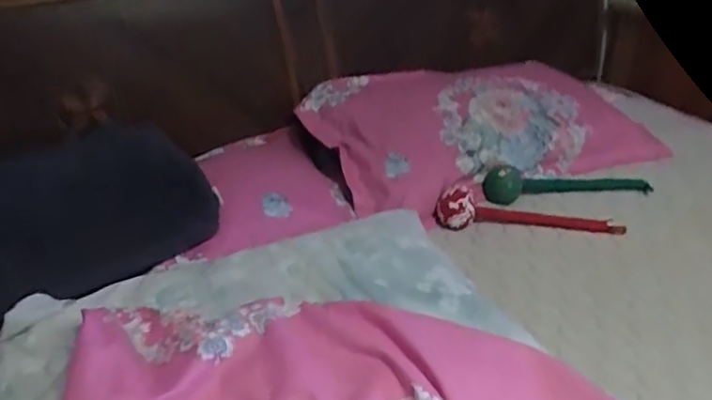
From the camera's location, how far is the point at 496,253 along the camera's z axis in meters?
1.054

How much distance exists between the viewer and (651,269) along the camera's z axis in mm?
986

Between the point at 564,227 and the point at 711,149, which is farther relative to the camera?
the point at 711,149

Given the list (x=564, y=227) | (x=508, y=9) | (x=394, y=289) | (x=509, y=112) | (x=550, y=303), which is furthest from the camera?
(x=508, y=9)

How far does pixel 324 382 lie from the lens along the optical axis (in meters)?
0.678

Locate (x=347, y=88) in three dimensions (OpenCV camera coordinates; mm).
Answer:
(-19, -240, 1294)

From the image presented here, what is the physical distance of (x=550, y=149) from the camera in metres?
1.204

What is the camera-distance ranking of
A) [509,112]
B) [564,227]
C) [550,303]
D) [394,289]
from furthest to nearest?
[509,112] → [564,227] → [550,303] → [394,289]

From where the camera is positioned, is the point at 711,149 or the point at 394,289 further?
the point at 711,149

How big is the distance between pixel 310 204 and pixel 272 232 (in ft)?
0.296

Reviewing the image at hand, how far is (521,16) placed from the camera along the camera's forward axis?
63.47 inches

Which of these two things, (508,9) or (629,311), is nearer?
(629,311)

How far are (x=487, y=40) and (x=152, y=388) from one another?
128.9cm

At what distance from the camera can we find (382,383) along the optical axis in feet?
2.217

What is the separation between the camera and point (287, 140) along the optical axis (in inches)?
49.30

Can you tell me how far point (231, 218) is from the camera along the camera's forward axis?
108.2 centimetres

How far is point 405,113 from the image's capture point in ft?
4.120

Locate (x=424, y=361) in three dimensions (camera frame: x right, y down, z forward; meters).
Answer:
(0.082, 0.195, 0.723)

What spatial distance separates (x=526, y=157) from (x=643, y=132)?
11.60 inches

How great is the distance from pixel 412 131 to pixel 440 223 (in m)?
0.212

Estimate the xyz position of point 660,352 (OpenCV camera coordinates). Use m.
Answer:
(0.432, 0.216, 0.852)

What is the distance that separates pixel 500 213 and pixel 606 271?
0.214 meters

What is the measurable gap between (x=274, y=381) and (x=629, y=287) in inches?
23.52
